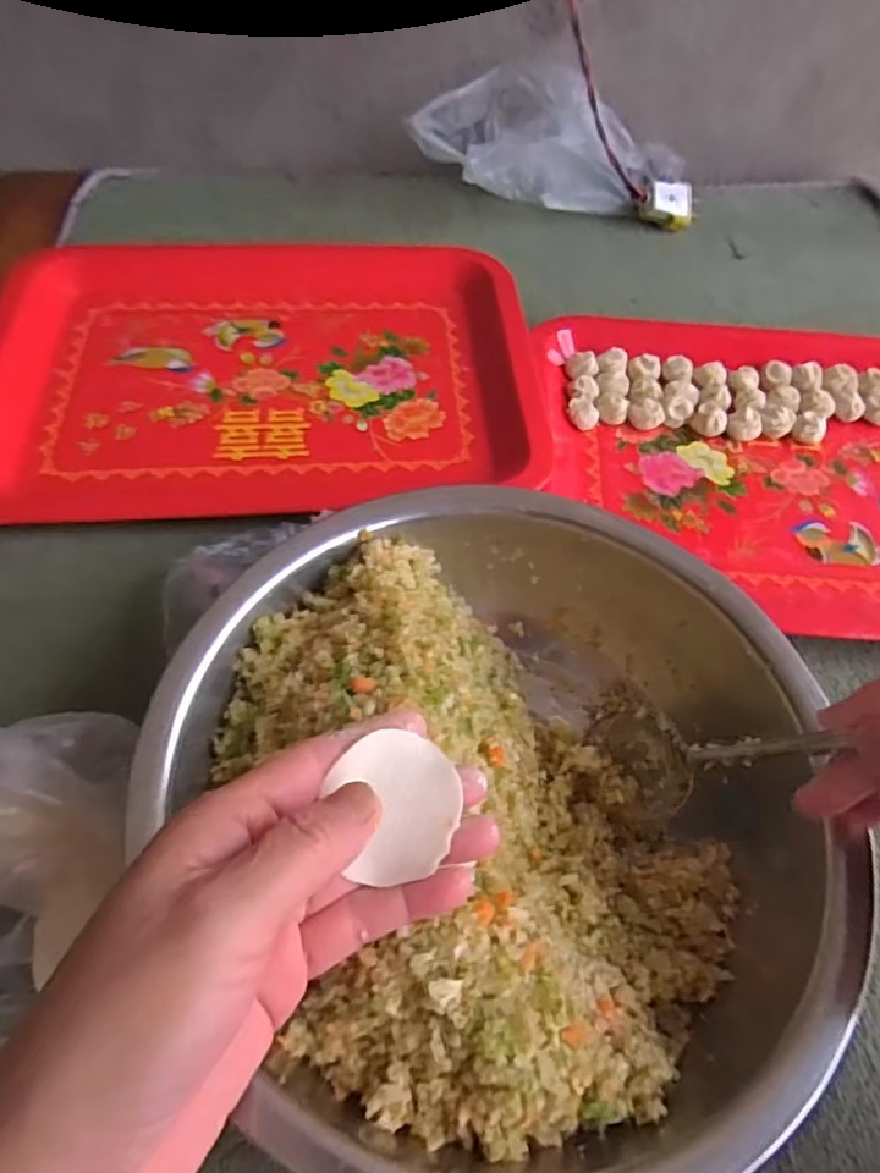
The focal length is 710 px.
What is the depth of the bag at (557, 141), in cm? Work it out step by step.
Edges: (407, 122), (684, 169)
Physical size ≈ 24.9 cm
Size in the image = √((684 − 407)² + (169 − 122)²) = 281 px
Depth = focal length × physical size ÷ size in the image = 710 × 24.9 ÷ 281 = 62.9 cm
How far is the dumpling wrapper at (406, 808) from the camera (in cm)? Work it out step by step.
Edges: (391, 728), (391, 887)
Physical size ≈ 5.2 cm
Size in the image = 887 − 728 = 159 px
Depth = focal length × physical size ÷ size in the image = 710 × 5.2 ÷ 159 = 23.2 cm
